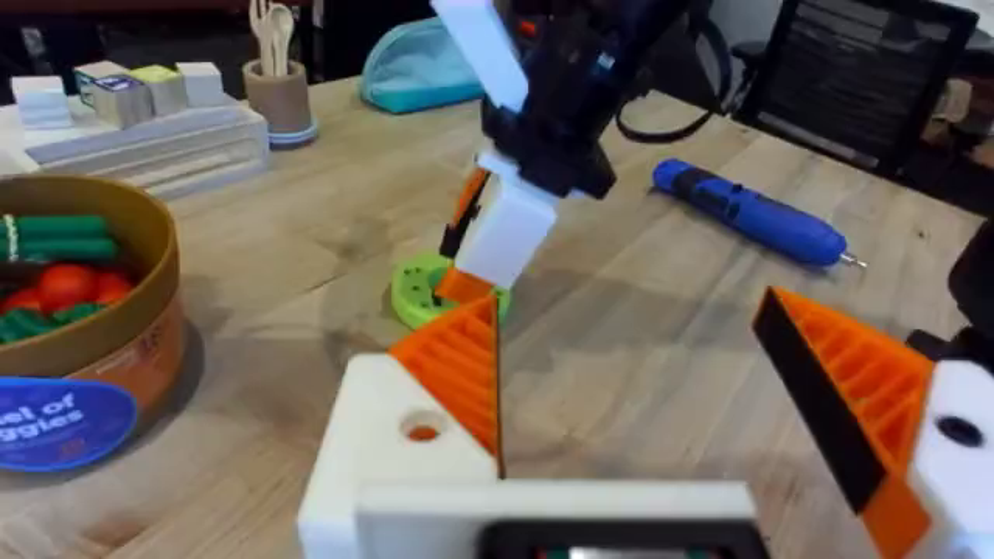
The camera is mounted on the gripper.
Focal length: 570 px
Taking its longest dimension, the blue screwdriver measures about 0.235 m.
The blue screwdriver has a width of 0.042 m.
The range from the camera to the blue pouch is 0.691 m.
